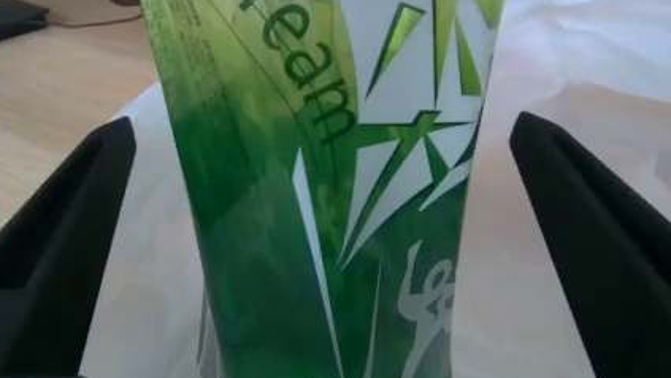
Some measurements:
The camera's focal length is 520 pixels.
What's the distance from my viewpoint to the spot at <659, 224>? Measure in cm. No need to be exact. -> It's roughly 9cm from the lens.
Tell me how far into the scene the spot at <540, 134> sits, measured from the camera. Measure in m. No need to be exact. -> I'd estimate 0.12m.
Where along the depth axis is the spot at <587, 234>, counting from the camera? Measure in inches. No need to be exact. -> Roughly 4in.
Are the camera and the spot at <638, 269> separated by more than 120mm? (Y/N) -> N
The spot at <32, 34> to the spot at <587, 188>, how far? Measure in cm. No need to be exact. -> They're about 50cm apart.
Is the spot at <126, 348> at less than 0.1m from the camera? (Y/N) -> N
